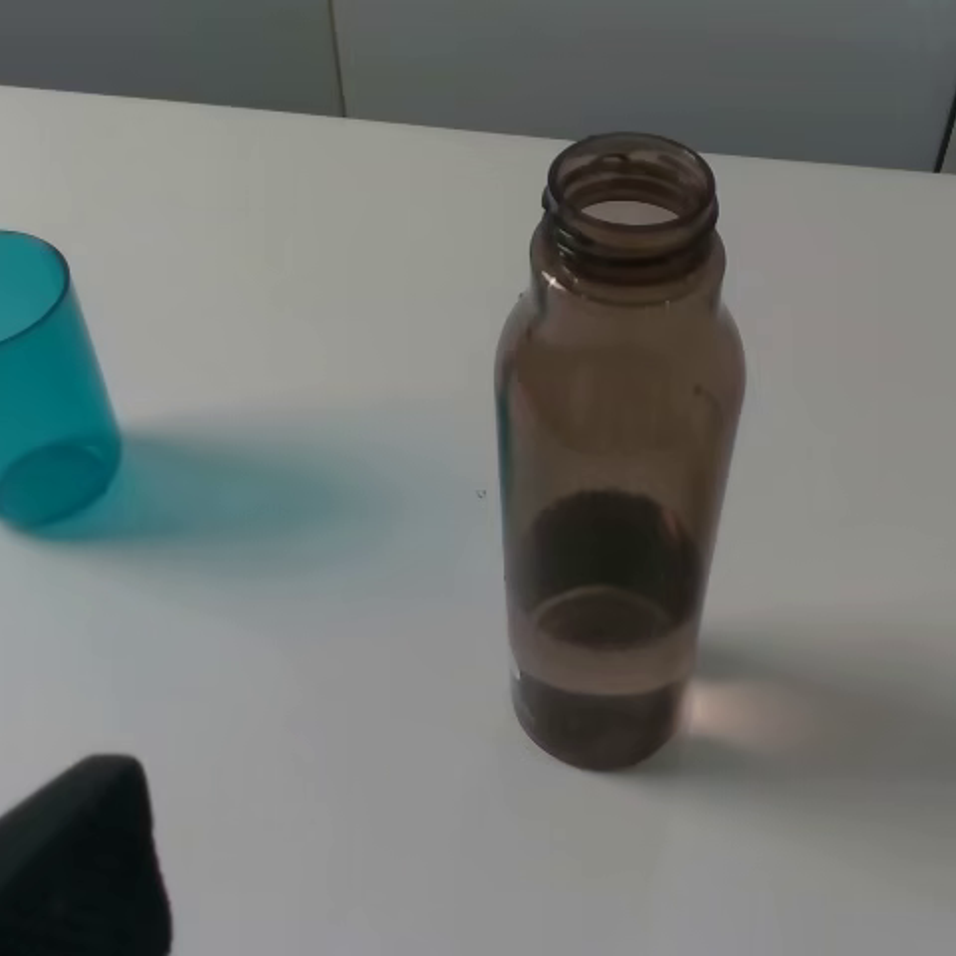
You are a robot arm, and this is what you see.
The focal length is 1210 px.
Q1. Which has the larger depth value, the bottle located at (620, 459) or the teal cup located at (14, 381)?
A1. teal cup

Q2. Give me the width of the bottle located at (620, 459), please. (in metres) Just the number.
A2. 0.061

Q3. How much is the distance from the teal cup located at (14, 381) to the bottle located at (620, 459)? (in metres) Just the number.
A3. 0.240

